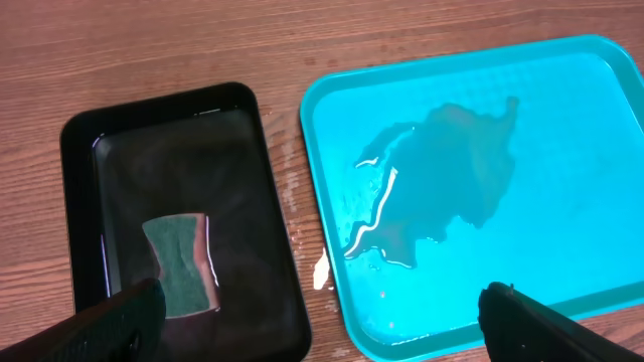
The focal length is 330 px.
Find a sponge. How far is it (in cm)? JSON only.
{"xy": [178, 263], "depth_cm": 29.5}
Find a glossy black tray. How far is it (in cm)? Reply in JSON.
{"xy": [81, 251], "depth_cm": 29.1}
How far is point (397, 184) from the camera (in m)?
0.353
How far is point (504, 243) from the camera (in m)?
0.343
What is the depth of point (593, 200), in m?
0.361
